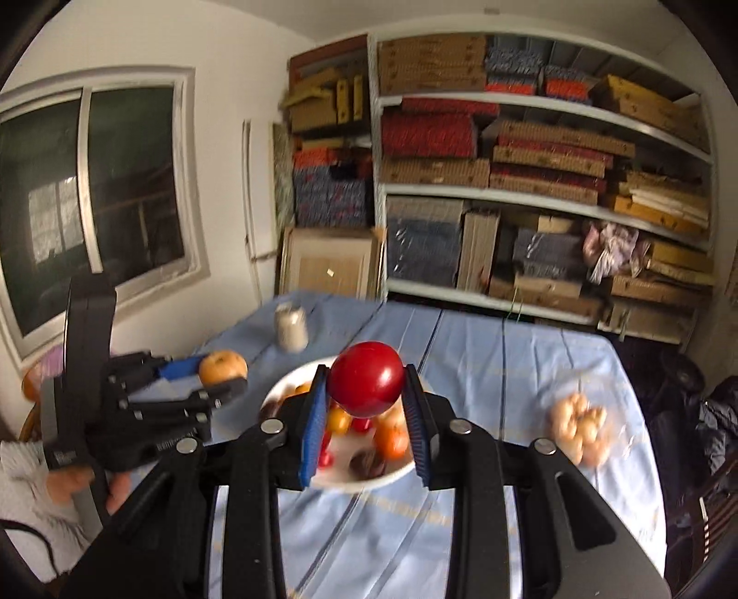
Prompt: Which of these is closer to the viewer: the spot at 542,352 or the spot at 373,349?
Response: spot at 373,349

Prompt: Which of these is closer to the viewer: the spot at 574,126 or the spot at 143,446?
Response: spot at 143,446

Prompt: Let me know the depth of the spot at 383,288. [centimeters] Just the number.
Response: 153.0

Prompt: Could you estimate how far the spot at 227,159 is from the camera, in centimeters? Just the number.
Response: 125.8

